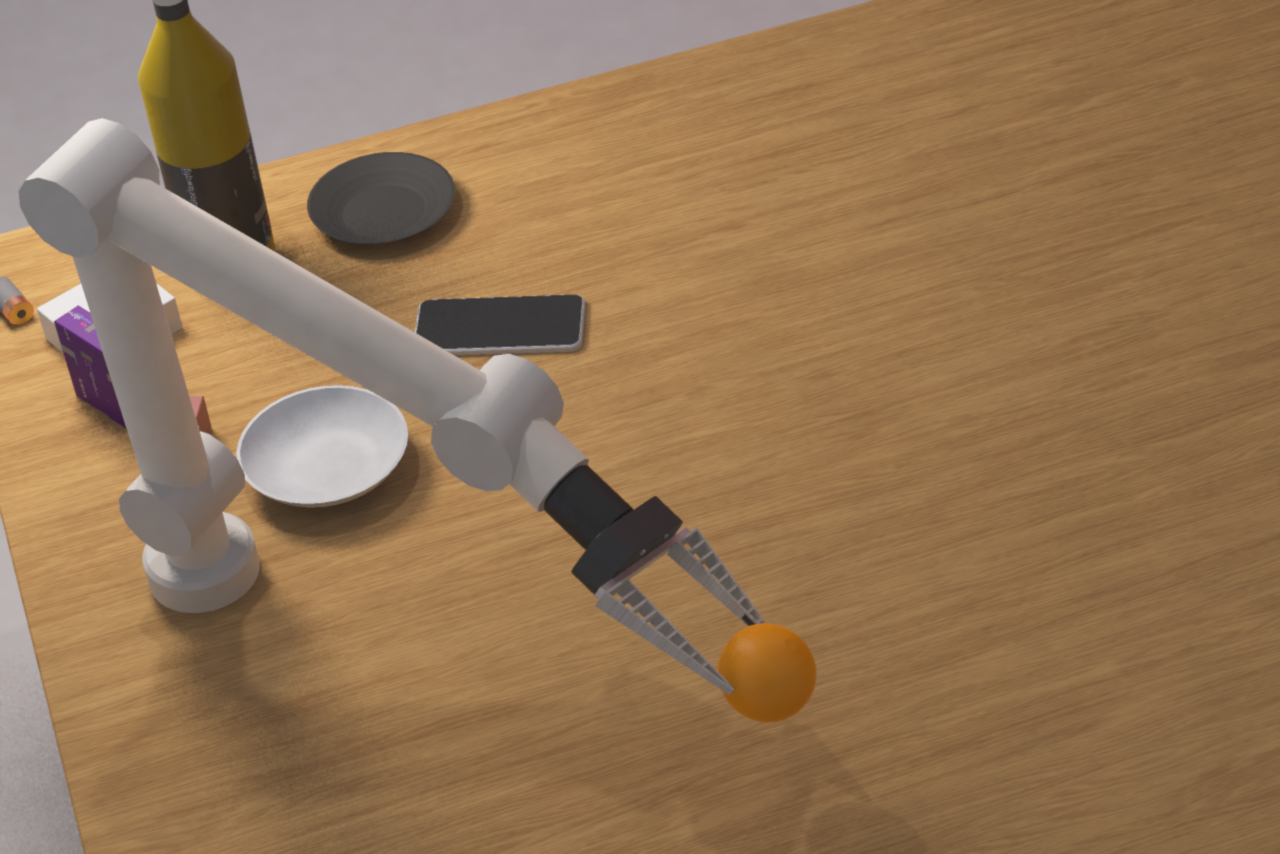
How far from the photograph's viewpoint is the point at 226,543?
2.203m

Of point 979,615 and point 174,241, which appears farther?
point 979,615

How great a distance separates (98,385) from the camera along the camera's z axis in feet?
7.775

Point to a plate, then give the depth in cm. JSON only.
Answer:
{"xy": [380, 197], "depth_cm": 259.8}

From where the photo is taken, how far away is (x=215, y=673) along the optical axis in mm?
2152

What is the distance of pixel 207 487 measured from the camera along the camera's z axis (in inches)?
84.45

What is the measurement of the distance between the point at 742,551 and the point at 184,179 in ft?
2.082

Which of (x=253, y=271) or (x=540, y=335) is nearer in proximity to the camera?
(x=253, y=271)

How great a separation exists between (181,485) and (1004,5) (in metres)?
1.097

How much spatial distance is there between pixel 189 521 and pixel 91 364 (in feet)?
0.952

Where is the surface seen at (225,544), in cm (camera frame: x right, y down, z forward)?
(-34.5, 9.8, 220.1)

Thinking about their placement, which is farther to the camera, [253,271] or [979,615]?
[979,615]

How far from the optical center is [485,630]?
7.100ft

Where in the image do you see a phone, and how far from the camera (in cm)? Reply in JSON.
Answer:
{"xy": [503, 324], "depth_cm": 243.5}

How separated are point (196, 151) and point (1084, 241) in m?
0.824

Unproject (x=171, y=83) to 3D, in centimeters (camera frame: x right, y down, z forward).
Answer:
(-41.6, -30.5, 234.7)

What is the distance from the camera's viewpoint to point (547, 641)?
2.150m

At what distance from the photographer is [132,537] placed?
7.472 feet

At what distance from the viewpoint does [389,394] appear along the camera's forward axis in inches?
77.74
